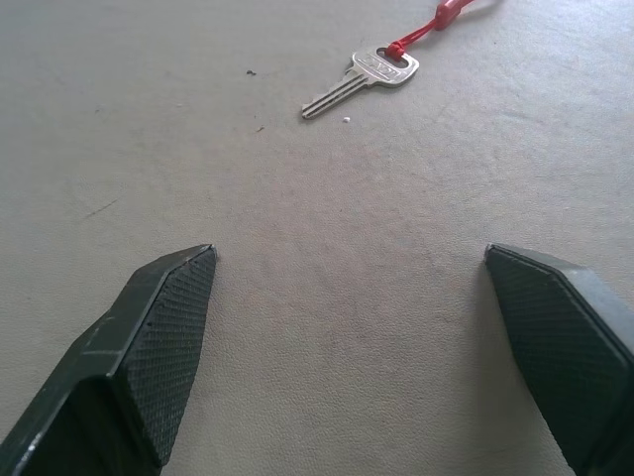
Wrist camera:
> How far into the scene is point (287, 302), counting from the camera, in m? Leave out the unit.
0.100
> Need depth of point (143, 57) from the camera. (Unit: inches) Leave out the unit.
6.0
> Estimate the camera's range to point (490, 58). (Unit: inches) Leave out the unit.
5.5
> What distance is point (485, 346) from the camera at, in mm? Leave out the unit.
92
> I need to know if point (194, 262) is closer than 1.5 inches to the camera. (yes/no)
No.
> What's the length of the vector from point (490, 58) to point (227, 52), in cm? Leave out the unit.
9.9
